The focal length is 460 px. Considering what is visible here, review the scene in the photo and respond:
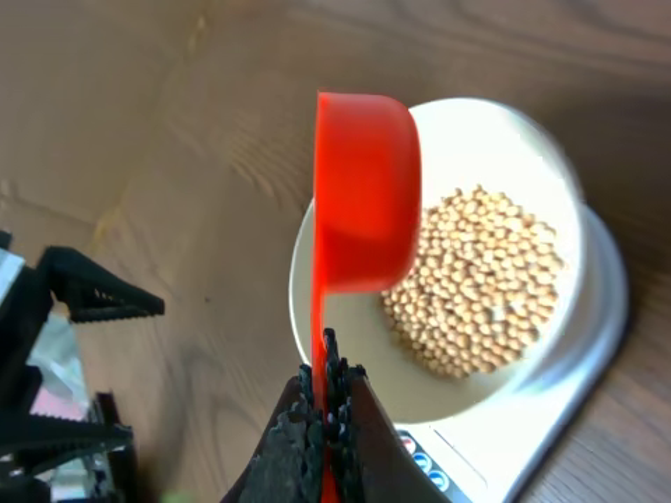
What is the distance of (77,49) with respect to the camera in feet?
2.44

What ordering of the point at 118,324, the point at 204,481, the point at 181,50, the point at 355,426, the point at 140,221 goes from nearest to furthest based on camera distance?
the point at 355,426
the point at 204,481
the point at 118,324
the point at 140,221
the point at 181,50

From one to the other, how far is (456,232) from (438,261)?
21mm

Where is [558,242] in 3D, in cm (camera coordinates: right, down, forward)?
(11.4, -0.5, 23.7)

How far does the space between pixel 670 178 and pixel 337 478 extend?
0.27 metres

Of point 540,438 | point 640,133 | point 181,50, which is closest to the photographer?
point 540,438

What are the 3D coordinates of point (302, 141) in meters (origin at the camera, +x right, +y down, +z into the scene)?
(-0.037, -0.121, 0.499)

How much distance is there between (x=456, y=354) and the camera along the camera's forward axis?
0.26 meters

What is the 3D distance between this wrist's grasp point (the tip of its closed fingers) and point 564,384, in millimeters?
191

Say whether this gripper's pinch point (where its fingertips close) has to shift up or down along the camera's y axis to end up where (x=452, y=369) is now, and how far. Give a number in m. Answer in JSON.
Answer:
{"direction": "down", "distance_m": 0.032}

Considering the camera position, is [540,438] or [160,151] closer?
[540,438]

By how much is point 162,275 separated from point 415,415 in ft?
1.71

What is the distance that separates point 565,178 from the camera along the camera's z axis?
183 mm

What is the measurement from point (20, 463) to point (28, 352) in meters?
0.07

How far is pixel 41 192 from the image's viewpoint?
0.81 m

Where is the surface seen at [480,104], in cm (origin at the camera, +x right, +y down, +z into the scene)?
(6.9, -7.1, 22.0)

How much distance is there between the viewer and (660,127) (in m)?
0.26

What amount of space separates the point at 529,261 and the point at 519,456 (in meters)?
0.10

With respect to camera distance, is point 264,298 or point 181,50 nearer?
point 264,298

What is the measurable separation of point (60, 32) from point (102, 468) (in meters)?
0.68

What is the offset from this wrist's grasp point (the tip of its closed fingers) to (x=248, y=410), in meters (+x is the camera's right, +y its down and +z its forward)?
(-0.080, 0.119, 0.339)

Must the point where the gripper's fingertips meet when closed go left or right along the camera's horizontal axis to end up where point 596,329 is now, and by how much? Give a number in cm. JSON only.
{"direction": "right", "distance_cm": 13.4}

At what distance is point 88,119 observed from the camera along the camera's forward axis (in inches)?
31.47

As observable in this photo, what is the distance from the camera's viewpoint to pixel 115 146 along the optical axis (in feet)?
2.77

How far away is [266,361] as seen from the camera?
435mm

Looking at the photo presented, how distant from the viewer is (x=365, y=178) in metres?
0.11

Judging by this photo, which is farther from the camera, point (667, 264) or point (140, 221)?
point (140, 221)
